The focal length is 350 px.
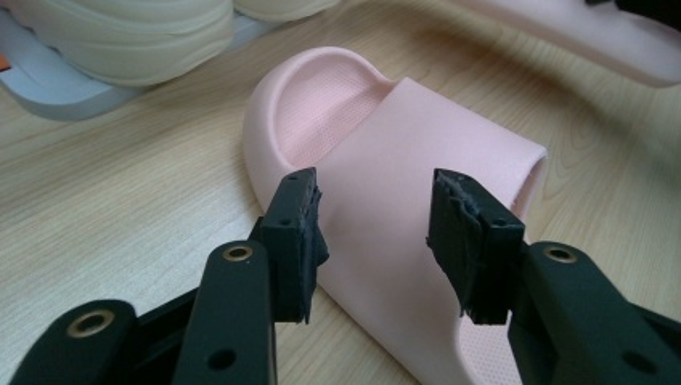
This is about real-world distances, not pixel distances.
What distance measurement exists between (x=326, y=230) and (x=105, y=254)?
95mm

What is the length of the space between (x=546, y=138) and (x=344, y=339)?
0.237 metres

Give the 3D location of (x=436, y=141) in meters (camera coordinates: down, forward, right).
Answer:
(-0.021, 0.144, 0.039)

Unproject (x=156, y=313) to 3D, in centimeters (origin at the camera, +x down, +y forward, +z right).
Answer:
(2.3, 6.5, -3.5)

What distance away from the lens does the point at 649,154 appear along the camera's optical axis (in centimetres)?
32.9

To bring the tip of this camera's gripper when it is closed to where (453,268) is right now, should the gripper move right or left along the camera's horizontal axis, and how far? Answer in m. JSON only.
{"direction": "right", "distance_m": 0.019}

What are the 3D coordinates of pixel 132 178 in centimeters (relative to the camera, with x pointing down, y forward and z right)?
(-0.7, 16.5, -9.9)

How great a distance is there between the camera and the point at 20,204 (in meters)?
0.145

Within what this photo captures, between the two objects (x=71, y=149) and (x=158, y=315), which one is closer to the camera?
(x=158, y=315)

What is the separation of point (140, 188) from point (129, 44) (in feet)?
0.211

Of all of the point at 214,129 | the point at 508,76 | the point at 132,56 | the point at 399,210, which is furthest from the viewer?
the point at 508,76

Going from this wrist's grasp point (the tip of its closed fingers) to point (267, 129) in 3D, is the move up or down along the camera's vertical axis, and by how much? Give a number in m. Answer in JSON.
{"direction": "up", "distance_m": 0.031}

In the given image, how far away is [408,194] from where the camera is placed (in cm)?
13.5

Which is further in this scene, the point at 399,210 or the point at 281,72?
the point at 281,72

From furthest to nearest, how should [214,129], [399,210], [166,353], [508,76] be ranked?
[508,76], [214,129], [399,210], [166,353]

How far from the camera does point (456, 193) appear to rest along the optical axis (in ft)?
0.298

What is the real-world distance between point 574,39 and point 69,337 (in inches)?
11.90

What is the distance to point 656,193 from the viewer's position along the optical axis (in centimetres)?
30.3

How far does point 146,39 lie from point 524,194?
0.186m

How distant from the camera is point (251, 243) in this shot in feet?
0.247

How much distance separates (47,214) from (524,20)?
0.298 m

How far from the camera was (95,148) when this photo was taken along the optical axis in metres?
0.165

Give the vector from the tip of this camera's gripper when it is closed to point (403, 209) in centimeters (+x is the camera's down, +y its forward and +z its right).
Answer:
(0.4, 2.2, 1.4)

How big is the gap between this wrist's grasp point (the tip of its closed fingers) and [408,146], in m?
0.043

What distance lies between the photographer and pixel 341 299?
161 mm

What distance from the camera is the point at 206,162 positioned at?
0.591 feet
